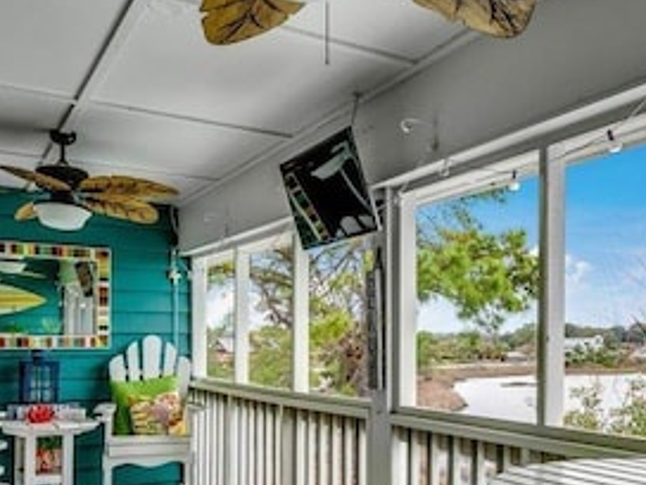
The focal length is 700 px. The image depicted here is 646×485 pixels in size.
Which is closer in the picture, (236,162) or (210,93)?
(210,93)

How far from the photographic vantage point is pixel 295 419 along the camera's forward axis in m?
3.90

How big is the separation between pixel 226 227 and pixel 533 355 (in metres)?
2.90

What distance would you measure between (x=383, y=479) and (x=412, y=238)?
1.06 metres

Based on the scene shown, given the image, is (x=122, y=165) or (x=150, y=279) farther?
(x=150, y=279)

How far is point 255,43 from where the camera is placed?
2.77m

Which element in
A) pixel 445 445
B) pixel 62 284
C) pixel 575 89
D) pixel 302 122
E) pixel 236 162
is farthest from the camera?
pixel 62 284

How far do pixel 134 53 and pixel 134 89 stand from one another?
1.38 feet

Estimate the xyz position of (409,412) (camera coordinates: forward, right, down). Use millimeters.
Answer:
(2860, 371, 718)

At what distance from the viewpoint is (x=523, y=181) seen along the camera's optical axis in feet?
8.38

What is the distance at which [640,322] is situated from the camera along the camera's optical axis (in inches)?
76.8

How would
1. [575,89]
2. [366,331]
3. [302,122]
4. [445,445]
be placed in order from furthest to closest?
1. [302,122]
2. [366,331]
3. [445,445]
4. [575,89]

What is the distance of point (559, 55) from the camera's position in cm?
216

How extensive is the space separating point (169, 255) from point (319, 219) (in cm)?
292

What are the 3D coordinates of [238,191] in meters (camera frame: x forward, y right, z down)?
(4.68, -0.52, -0.31)

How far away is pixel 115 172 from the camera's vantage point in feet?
15.9

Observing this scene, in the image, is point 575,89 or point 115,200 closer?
point 575,89

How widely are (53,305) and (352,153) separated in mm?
3429

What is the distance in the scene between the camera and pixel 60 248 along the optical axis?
18.4 feet

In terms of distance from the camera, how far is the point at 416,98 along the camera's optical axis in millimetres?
2859

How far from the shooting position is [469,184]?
278cm

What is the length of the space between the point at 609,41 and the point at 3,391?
15.9 feet

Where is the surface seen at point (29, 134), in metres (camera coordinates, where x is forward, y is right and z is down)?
(4.16, -1.57, -0.56)
